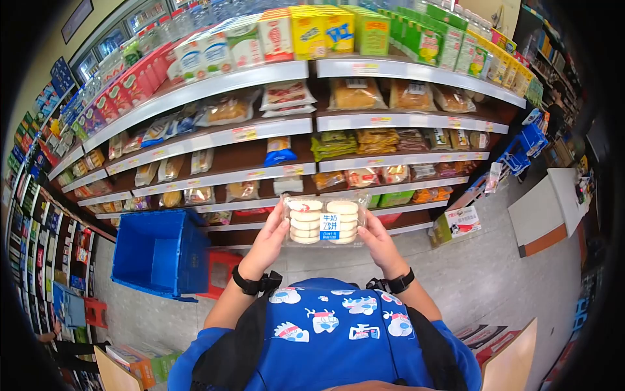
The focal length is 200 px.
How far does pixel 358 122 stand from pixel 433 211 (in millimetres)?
1085

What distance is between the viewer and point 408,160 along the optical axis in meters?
0.694

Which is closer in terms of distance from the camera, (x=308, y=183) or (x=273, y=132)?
(x=273, y=132)

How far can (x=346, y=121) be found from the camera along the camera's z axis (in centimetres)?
52.3

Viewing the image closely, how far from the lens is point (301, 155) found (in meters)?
0.679

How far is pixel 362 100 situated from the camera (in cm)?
48.8

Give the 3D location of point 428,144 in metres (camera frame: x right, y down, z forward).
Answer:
(0.486, -0.201, 0.671)

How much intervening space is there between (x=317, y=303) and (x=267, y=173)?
0.480 metres

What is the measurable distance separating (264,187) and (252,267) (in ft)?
1.703

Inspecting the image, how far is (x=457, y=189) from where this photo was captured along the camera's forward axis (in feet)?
3.312

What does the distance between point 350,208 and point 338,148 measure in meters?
0.330

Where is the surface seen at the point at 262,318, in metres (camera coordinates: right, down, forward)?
(-0.064, 0.180, 0.247)

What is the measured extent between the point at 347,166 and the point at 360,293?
46.9 cm

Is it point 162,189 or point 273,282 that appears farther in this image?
point 162,189

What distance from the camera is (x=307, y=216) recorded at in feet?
1.289

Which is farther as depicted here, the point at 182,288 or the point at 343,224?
the point at 182,288

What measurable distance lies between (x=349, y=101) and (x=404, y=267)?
43.6cm

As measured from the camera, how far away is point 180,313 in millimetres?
1254

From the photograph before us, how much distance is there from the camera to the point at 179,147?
53.0 cm

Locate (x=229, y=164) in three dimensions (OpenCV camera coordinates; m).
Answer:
(-0.274, -0.106, 0.669)

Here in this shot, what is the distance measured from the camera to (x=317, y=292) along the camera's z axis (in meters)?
0.333

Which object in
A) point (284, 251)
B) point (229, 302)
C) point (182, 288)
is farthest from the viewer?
point (284, 251)

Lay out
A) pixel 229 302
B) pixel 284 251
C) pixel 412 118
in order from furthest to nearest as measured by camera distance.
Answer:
pixel 284 251
pixel 412 118
pixel 229 302
